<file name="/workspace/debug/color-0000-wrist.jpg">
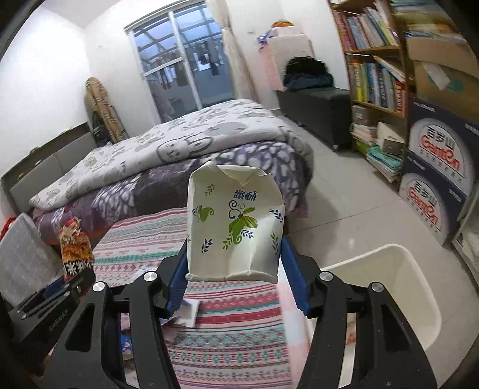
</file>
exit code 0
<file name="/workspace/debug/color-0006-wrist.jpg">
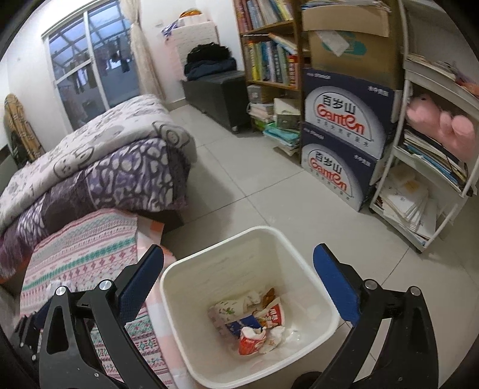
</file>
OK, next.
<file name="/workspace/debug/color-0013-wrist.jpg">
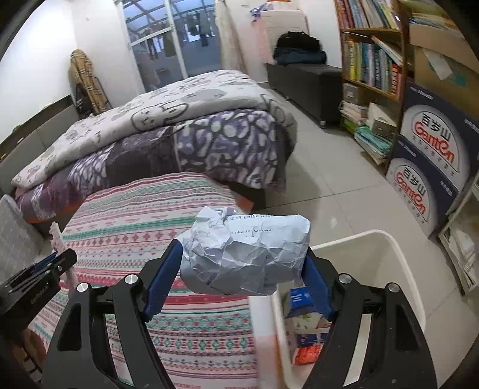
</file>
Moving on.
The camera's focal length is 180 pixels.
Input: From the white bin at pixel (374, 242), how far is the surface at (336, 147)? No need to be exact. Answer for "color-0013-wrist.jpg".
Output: ~0.80 meters
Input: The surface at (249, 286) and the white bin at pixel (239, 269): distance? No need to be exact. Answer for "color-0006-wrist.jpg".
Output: ~0.10 meters
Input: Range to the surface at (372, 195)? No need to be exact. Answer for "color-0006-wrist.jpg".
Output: ~0.58 meters
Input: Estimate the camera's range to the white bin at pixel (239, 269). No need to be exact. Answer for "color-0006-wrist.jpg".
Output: ~0.35 meters
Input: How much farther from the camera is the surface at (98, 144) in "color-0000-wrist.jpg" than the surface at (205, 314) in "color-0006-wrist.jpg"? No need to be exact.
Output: 1.48 meters
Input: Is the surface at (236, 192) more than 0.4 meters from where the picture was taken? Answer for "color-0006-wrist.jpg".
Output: yes
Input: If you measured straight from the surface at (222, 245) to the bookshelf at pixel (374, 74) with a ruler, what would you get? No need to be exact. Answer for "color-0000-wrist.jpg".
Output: ~1.08 meters
